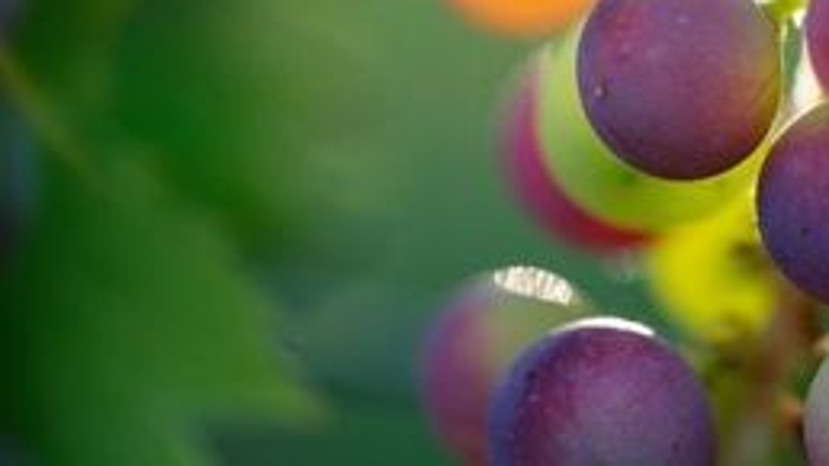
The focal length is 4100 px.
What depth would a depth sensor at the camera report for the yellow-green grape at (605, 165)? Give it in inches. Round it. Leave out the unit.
11
